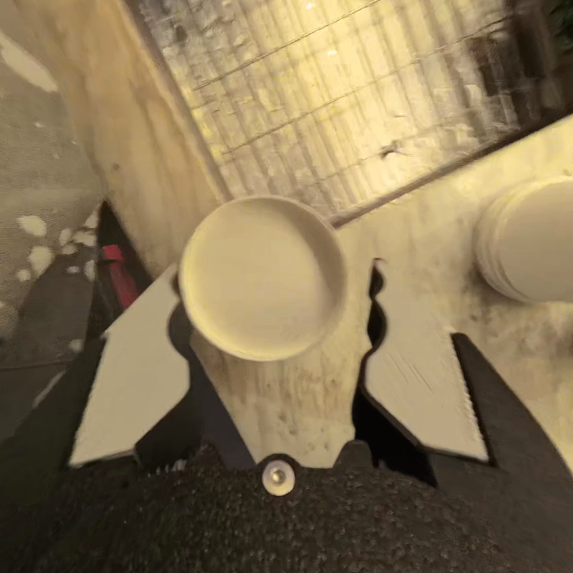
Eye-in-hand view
Q: Between the spot at pixel x=32, y=238 and the spot at pixel x=269, y=62, which is further from where the shot was taken?
(1) the spot at pixel x=269, y=62
(2) the spot at pixel x=32, y=238
A: (1) the spot at pixel x=269, y=62
Q: Between the spot at pixel x=544, y=524 and the spot at pixel x=283, y=338, which is further from where the shot was taken?
(1) the spot at pixel x=283, y=338
(2) the spot at pixel x=544, y=524
A: (1) the spot at pixel x=283, y=338
Q: Between the spot at pixel x=10, y=57 and the spot at pixel x=381, y=438, which is further from where the shot was taken?
(1) the spot at pixel x=10, y=57
(2) the spot at pixel x=381, y=438
A: (1) the spot at pixel x=10, y=57
Q: Could you estimate how far the spot at pixel x=109, y=118 is from the camera?
(1) 20.2 centimeters
(2) 52.6 centimeters
(3) 32.6 centimeters
A: (1) 20.2 centimeters
Q: What is the Euclidean distance between the spot at pixel x=32, y=238 and the spot at pixel x=381, y=438?
(1) 30.0 centimeters
(2) 14.5 centimeters
A: (2) 14.5 centimeters
